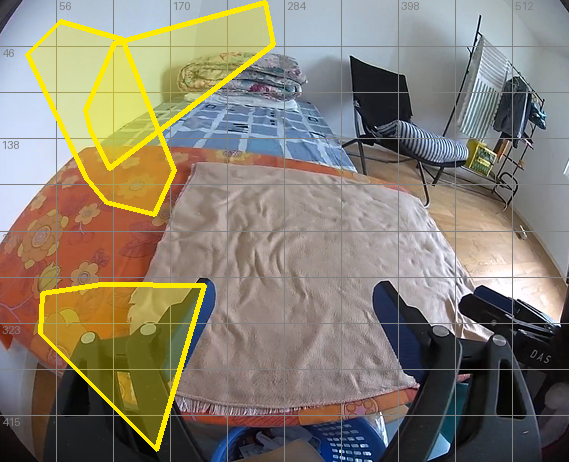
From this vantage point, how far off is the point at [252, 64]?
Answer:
99.4 cm
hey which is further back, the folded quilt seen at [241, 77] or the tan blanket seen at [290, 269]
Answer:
the folded quilt
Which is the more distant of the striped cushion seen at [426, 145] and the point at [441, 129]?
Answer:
the point at [441, 129]
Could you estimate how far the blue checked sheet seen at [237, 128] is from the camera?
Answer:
86.1 cm
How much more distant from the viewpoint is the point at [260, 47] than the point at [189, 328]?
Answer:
124.8 cm
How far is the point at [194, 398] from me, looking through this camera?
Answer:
19.9 cm
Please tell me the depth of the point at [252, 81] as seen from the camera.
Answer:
110.2 cm
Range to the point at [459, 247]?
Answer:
104.7 cm
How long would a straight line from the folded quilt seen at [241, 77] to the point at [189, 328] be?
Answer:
134.7 cm
